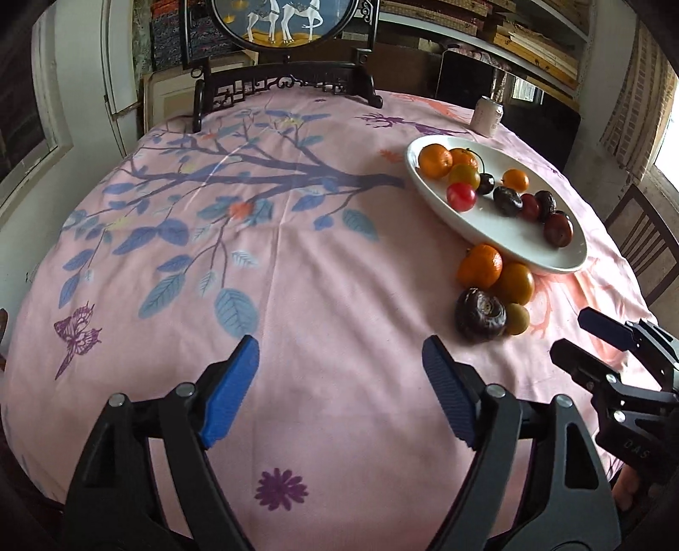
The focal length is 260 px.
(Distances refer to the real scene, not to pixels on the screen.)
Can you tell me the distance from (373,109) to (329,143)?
23.2 cm

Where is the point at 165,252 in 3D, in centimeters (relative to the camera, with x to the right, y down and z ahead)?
(-14.9, -1.4, 18.8)

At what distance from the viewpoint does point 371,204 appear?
0.246m

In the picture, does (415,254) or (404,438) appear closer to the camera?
(404,438)

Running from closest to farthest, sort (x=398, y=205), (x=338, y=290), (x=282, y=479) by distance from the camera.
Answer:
(x=282, y=479) → (x=338, y=290) → (x=398, y=205)

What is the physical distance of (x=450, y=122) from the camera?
483 mm

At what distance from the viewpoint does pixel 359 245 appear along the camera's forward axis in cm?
21.0

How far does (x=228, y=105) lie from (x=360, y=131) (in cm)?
29.2

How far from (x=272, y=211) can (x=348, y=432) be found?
18.8 cm

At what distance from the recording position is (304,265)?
0.628ft

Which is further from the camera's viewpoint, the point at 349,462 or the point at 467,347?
the point at 467,347

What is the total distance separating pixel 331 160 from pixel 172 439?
11.94 inches

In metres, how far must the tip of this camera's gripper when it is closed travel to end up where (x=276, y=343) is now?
0.045

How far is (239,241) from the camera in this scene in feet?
0.660

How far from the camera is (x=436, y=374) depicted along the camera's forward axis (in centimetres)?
9.8

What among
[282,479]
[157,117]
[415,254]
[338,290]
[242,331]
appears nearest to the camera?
[282,479]

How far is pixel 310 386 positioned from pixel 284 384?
1.5cm

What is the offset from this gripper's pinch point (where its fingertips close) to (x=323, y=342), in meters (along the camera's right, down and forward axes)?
(-0.010, 0.010, 0.025)

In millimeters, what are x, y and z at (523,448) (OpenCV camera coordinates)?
(122, 119, 109)

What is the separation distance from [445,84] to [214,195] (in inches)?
126.67

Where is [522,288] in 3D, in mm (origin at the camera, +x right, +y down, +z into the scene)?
(141, 15, 165)

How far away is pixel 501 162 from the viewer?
32.2cm

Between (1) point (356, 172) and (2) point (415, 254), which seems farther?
(1) point (356, 172)

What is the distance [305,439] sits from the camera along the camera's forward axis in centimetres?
11.7

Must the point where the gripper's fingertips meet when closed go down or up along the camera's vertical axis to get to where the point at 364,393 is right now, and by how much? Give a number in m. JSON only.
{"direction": "down", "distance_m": 0.037}

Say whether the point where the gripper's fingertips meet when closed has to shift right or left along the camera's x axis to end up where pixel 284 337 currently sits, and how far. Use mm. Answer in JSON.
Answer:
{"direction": "left", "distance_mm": 34}

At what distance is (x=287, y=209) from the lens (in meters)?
0.231
